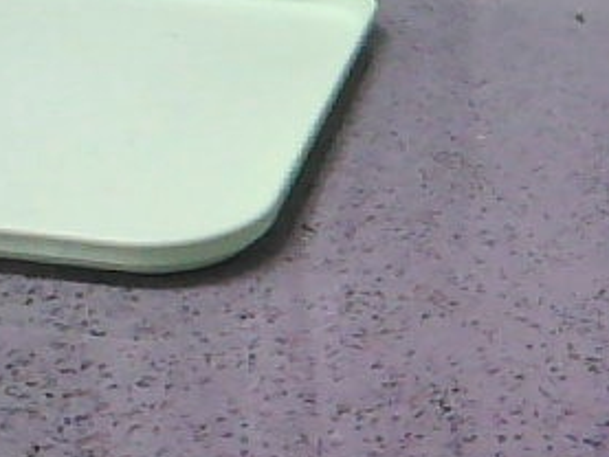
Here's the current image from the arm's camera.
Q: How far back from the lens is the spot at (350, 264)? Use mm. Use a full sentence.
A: From the viewpoint of this photo, the spot at (350, 264) is 302 mm away.
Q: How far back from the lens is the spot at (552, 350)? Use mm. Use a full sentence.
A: From the viewpoint of this photo, the spot at (552, 350) is 264 mm away.
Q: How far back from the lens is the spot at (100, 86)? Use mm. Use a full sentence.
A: From the viewpoint of this photo, the spot at (100, 86) is 417 mm away.
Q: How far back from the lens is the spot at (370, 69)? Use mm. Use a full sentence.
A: From the viewpoint of this photo, the spot at (370, 69) is 450 mm away.
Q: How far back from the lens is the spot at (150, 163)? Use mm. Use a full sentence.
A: From the viewpoint of this photo, the spot at (150, 163) is 356 mm away.
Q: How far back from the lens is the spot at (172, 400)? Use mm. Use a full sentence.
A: From the viewpoint of this photo, the spot at (172, 400) is 245 mm away.
